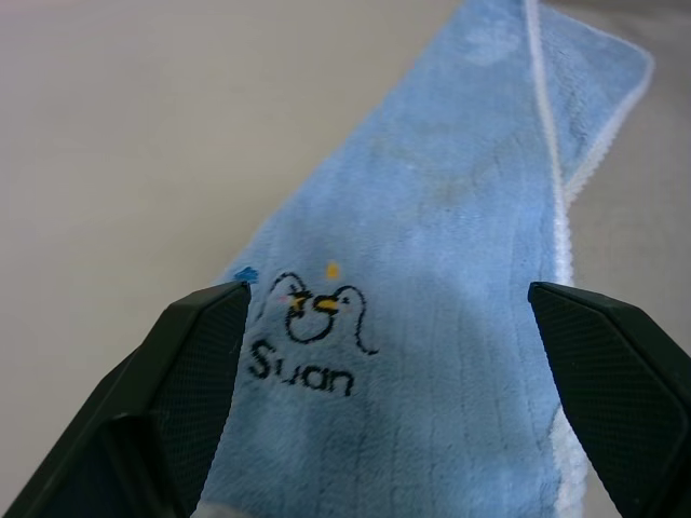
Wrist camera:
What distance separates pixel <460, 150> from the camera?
The camera is 8.7 in from pixel <460, 150>.

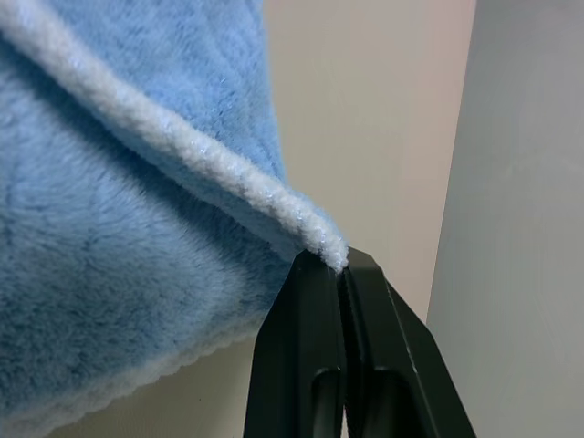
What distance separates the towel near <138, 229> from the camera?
The camera is 2.7 in from the towel near <138, 229>.

